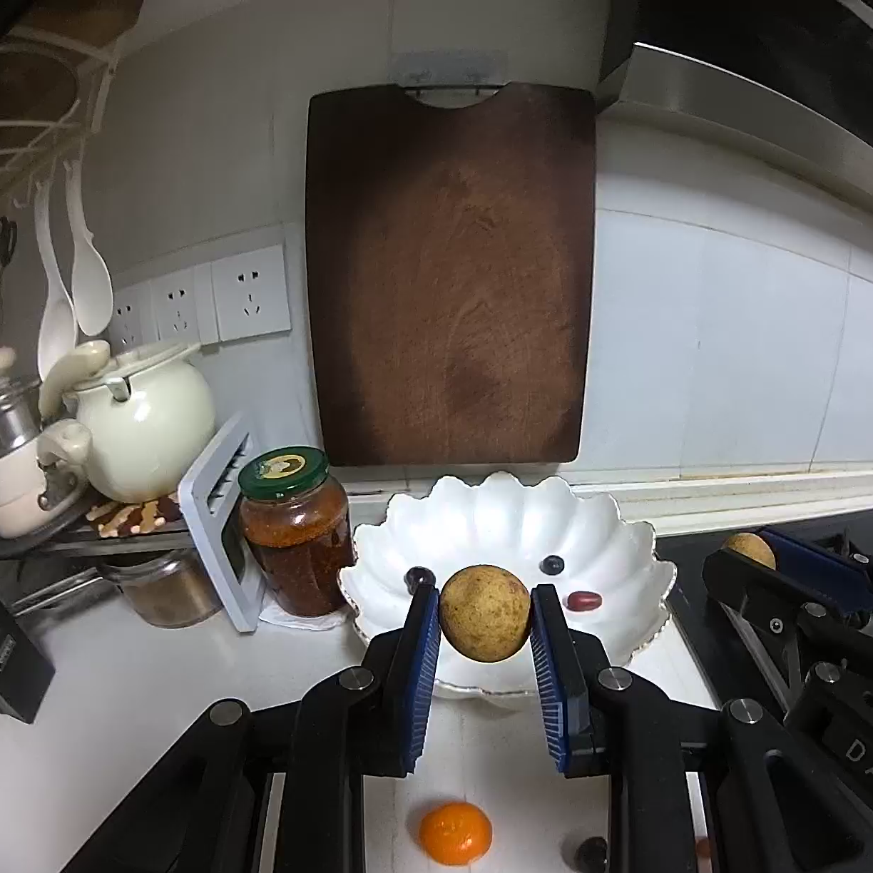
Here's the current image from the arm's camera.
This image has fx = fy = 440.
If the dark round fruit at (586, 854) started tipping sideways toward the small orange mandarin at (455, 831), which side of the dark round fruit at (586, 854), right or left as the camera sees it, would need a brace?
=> left
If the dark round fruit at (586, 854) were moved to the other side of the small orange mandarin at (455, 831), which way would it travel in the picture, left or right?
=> left
